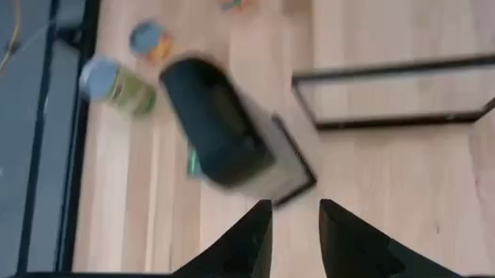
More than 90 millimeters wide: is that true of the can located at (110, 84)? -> no
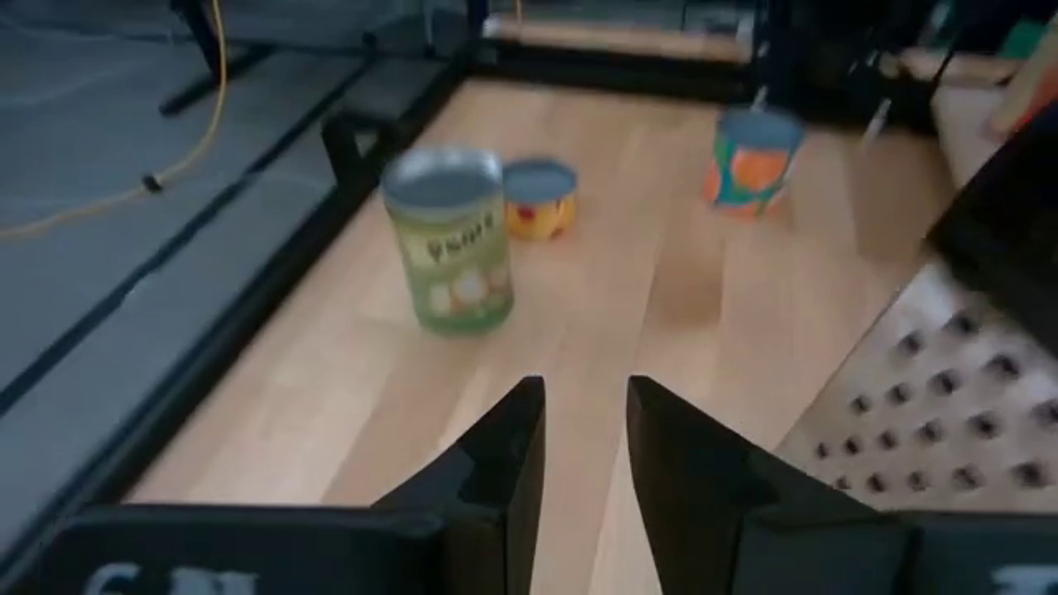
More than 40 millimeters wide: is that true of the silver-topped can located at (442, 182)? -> yes
